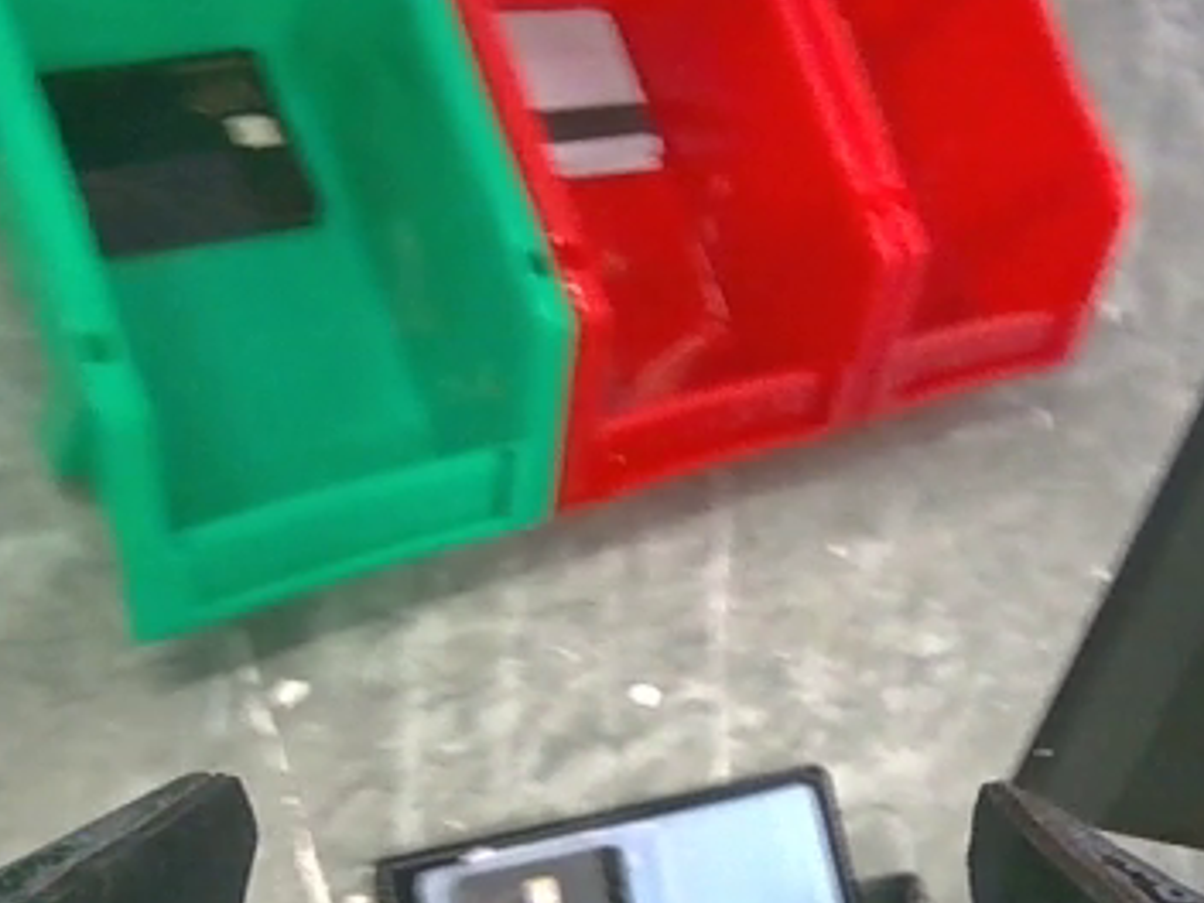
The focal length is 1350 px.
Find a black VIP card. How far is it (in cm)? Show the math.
Location: (179, 145)
Endpoints: (165, 58), (196, 243)
Apparent size = sqrt((196 - 165)**2 + (243 - 58)**2) = 188 px
Real size ~ 5.6 cm
Distance from the camera = focal length * real size / apparent size = 1350 * 5.6 / 188 = 40.2 cm
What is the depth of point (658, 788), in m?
0.420
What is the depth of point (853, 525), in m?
0.482
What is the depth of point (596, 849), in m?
0.397
